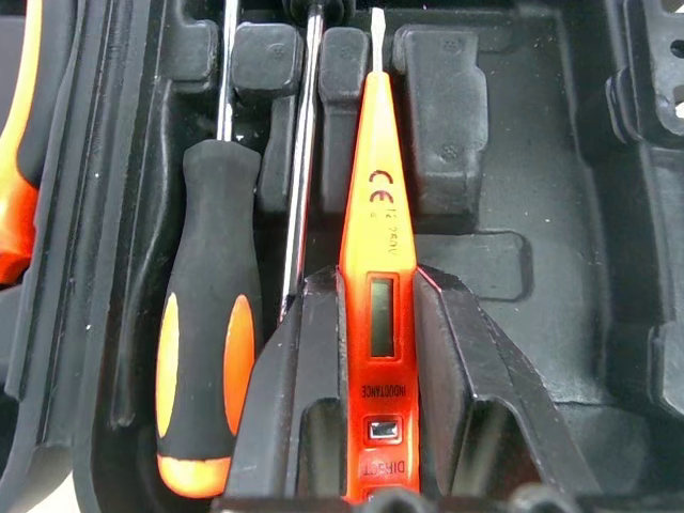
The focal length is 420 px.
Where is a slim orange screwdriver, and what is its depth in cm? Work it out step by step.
Location: (378, 251)
Opposite edges: (341, 255), (414, 254)
Apparent span = sqrt((414 - 341)^2 + (255 - 254)^2) = 73 px
True span: about 1.7 cm
Distance = focal length * true span / apparent span = 420 * 1.7 / 73 = 9.8 cm
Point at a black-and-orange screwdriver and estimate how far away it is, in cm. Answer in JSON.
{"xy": [210, 341], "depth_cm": 9.4}
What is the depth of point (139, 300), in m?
0.099
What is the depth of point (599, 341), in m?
0.112
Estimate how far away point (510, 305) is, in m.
0.115
